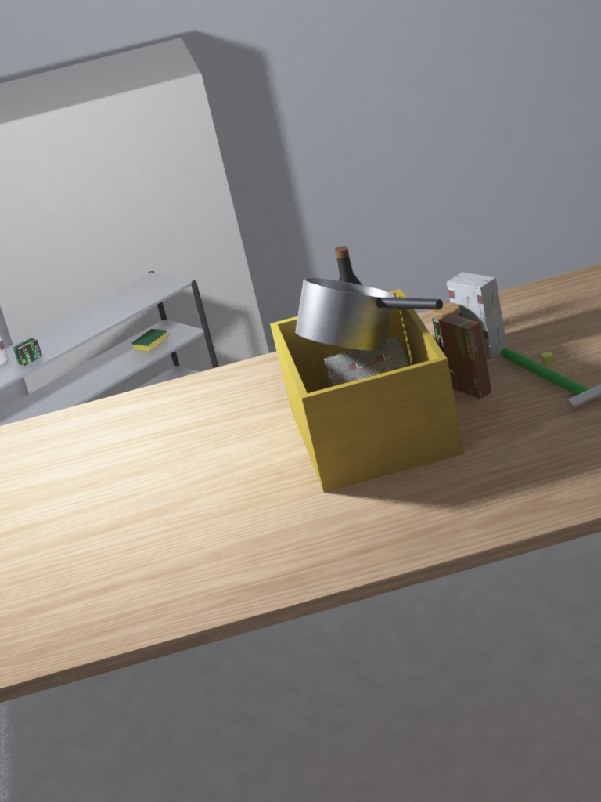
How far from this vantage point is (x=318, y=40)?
216.45 inches

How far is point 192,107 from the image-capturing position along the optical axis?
15.667 feet

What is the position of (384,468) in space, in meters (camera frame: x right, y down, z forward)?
(0.171, 0.138, 3.049)

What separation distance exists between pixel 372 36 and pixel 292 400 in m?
2.609

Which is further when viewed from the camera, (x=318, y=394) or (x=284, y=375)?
(x=284, y=375)

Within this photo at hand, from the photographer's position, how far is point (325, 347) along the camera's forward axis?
3.340 m

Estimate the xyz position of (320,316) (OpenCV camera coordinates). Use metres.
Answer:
(0.042, -0.175, 3.121)

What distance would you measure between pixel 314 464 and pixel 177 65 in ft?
7.232

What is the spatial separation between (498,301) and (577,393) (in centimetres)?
33.9

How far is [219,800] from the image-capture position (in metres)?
3.714

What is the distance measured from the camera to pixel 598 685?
149.49 inches

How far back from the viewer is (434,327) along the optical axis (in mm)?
3403

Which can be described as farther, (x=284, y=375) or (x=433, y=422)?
(x=284, y=375)

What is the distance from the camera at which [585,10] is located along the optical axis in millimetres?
5433

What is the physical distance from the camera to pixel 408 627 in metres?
4.181

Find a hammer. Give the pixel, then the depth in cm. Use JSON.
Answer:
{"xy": [557, 379], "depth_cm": 322.4}

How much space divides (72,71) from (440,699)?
254.3 cm

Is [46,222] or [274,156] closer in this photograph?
[46,222]

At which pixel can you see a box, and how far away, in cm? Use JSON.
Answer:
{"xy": [480, 308], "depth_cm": 336.8}
